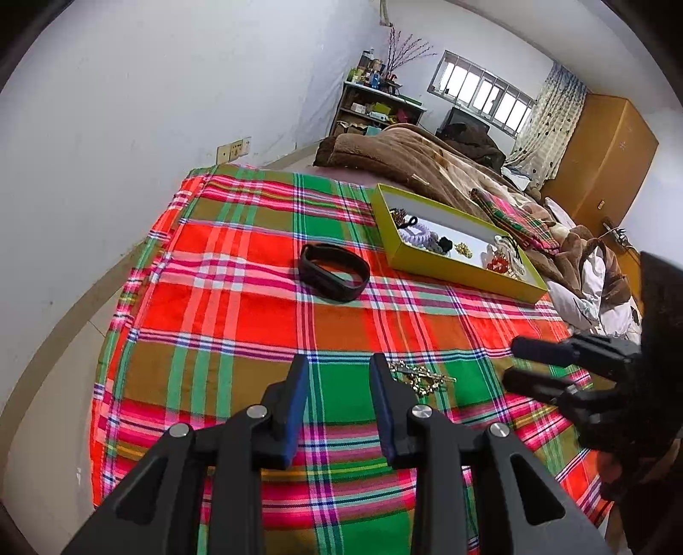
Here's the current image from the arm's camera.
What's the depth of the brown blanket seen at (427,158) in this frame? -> 66.2 cm
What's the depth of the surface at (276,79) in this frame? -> 94.4 cm
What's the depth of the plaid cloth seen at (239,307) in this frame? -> 18.2 cm
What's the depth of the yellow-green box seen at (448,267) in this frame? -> 26.9 cm
